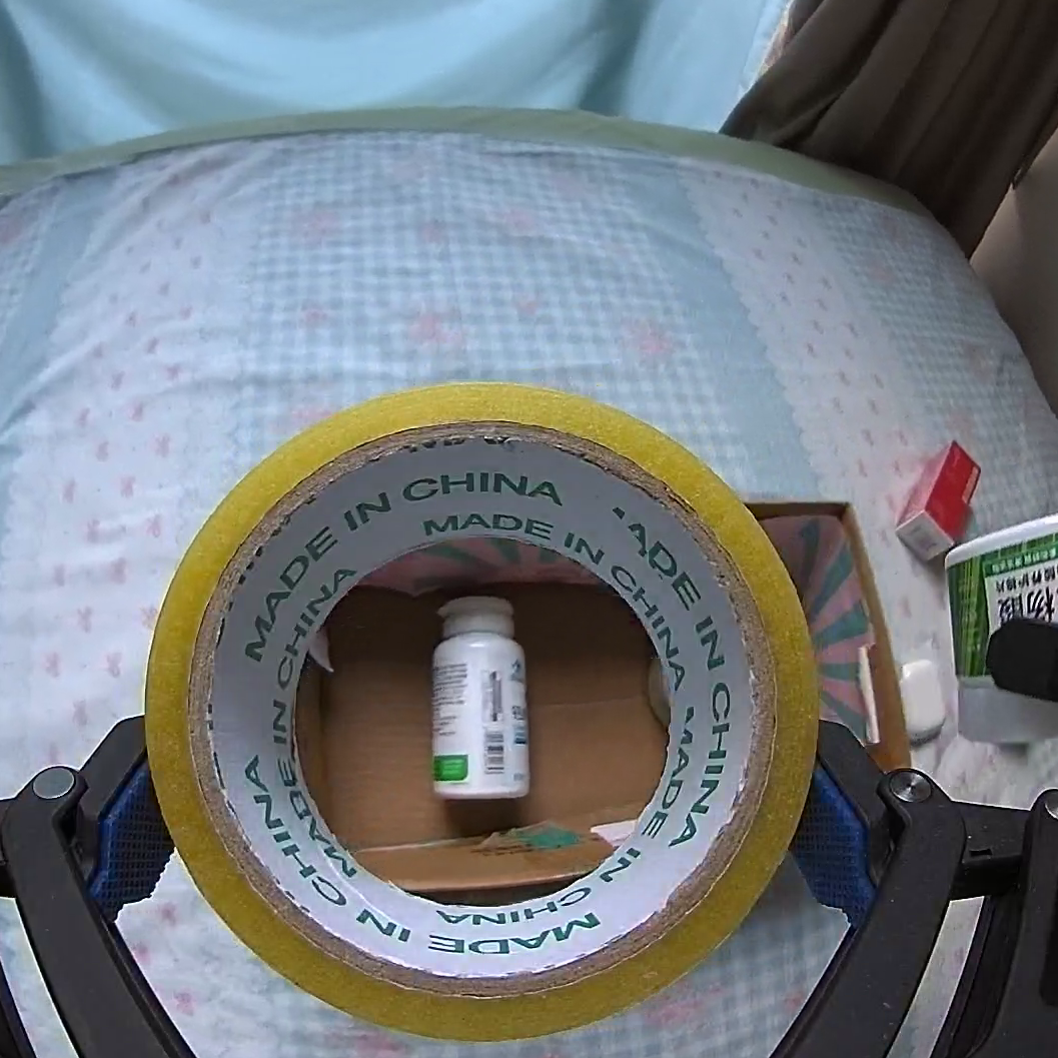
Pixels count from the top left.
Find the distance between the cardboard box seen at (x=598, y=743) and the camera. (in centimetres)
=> ~33.2 centimetres.
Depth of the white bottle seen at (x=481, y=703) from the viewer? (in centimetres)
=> ~29.2 centimetres.
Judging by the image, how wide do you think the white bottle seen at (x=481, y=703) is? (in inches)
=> ~1.9 inches.
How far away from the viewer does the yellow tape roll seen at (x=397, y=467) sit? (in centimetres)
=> ~9.3 centimetres.
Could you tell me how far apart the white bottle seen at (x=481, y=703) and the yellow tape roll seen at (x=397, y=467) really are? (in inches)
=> ~9.0 inches.
